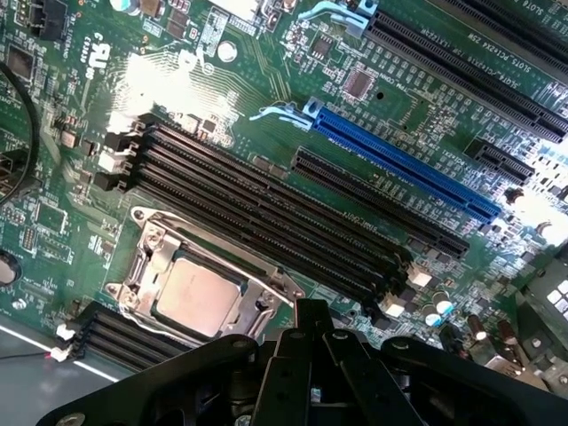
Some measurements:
The distance from the camera to the cpu at <196, 295> exceeds that to the point at <371, 202> by 3.4 cm.
Depth-wise, of the point at <242, 169> and the point at <191, 374>, the nearer is the point at <191, 374>.
The motherboard at <390, 124> appears at a camera distance of 15.1 cm.
The distance from the cpu at <196, 295> to the motherboard at <390, 124> is 13.2 cm.
